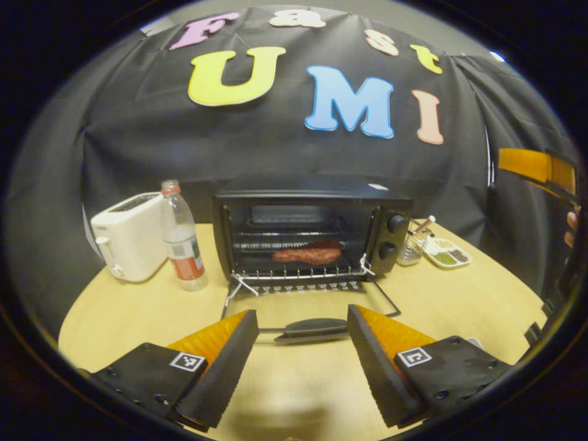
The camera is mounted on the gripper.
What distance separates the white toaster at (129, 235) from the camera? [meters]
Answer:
0.283 meters.
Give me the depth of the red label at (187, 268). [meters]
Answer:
0.322 meters.
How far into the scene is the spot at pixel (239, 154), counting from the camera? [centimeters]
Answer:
57.6 centimeters.
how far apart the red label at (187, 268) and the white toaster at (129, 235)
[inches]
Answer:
5.8 inches.
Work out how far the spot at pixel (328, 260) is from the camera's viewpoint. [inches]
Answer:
13.9 inches.
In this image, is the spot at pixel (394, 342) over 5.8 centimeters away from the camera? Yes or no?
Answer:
Yes.
